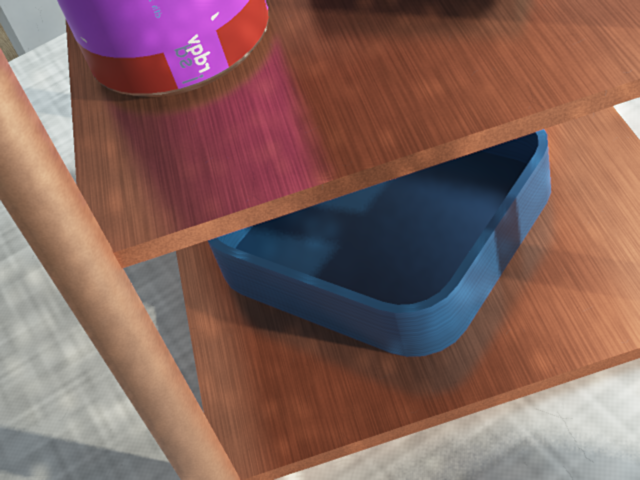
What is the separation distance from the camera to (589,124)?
50.9 centimetres

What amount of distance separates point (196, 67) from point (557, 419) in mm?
209

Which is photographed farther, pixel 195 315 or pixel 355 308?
pixel 195 315

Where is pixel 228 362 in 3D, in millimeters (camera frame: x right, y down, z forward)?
(-44, 58, 451)

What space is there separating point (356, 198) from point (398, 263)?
55mm

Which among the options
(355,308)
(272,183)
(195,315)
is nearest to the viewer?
(272,183)

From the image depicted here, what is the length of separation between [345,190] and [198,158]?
0.180 ft

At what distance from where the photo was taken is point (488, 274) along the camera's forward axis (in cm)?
43.7

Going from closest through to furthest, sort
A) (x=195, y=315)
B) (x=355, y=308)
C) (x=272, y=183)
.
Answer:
(x=272, y=183), (x=355, y=308), (x=195, y=315)

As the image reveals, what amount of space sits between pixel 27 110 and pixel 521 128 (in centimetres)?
15.3

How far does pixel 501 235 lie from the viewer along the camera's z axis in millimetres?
437

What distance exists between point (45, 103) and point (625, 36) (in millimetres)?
446

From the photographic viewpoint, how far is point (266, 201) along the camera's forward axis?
30.4 cm

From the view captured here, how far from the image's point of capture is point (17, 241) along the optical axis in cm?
56.0

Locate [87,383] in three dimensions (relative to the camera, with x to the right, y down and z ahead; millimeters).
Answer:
(-116, 72, 472)

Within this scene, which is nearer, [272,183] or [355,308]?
[272,183]

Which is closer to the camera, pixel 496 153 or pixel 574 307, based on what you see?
pixel 574 307

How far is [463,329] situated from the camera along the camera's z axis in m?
0.431

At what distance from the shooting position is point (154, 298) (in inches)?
19.79

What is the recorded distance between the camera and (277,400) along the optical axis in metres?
0.430

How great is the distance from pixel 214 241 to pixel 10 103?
0.718ft

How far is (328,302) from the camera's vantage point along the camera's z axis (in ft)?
1.421

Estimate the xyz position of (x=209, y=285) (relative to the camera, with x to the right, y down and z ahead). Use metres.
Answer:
(-0.057, 0.024, 0.489)
